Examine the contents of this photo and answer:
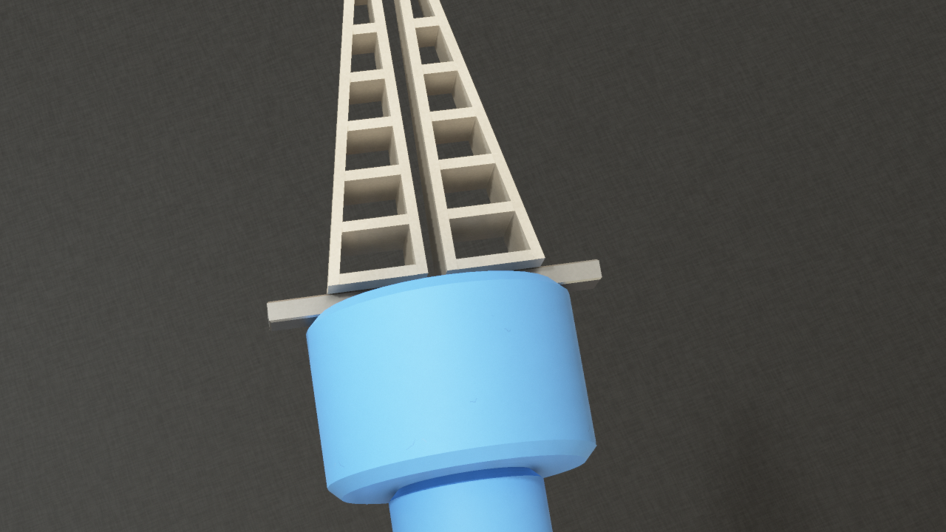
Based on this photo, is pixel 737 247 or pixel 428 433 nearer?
pixel 428 433

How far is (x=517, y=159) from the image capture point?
1438 millimetres

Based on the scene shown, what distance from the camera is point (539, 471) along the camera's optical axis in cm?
46.3

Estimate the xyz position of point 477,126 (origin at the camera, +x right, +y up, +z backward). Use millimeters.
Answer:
(1, 40, -474)

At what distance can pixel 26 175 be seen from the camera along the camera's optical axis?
1.437 m

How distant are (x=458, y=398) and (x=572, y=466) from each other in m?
0.057

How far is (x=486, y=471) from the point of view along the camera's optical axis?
1.435 ft

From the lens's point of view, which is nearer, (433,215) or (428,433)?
(428,433)

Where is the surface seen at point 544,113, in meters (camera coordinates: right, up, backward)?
(0.063, 0.135, -1.456)

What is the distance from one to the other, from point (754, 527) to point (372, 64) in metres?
0.529

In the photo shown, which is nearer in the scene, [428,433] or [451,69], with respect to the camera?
[428,433]

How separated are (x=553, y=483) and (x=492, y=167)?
87.4 cm

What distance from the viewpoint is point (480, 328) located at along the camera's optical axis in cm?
42.8

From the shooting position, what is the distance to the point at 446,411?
1.384 feet

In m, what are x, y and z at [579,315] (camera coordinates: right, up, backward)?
(0.089, -0.041, -1.378)

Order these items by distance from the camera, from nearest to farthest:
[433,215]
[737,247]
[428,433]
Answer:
1. [428,433]
2. [433,215]
3. [737,247]

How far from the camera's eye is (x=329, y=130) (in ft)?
4.762

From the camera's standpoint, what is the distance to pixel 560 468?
18.23 inches

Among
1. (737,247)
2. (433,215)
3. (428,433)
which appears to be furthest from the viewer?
(737,247)

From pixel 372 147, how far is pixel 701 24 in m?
1.051

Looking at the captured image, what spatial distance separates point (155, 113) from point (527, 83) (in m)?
0.332

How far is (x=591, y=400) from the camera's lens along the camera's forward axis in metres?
1.347

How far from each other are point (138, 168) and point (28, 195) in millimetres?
97
